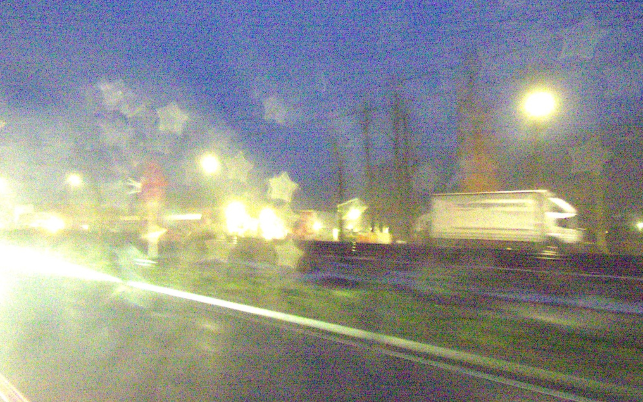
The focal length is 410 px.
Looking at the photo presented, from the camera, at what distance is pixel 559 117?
49.5 m

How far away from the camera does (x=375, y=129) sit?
184 feet

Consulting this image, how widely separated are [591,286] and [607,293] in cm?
37

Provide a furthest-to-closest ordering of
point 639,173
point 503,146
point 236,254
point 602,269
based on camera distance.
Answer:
1. point 639,173
2. point 236,254
3. point 602,269
4. point 503,146

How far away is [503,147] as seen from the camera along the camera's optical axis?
6402 millimetres

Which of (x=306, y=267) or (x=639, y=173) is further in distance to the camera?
(x=639, y=173)

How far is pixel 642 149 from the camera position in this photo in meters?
29.0

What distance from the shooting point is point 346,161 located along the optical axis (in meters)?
65.4

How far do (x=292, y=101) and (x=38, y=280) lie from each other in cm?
1022

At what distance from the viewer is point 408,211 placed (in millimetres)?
59036

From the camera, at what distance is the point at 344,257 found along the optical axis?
12411 millimetres

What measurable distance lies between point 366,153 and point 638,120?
3661 centimetres

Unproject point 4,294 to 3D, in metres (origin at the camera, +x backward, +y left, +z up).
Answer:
(-7.78, 6.17, -1.76)

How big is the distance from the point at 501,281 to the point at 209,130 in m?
7.89

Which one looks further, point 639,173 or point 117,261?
point 639,173

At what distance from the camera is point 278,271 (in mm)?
10620

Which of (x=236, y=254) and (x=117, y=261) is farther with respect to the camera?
(x=236, y=254)

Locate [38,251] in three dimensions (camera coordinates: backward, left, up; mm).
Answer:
(-16699, 11749, -2036)

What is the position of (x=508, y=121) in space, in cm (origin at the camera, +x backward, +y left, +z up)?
(-627, -278, 115)

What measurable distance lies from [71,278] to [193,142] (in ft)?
14.8

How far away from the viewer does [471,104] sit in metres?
6.26

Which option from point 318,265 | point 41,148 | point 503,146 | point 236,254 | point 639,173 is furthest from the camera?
point 41,148

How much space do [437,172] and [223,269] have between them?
22913 mm
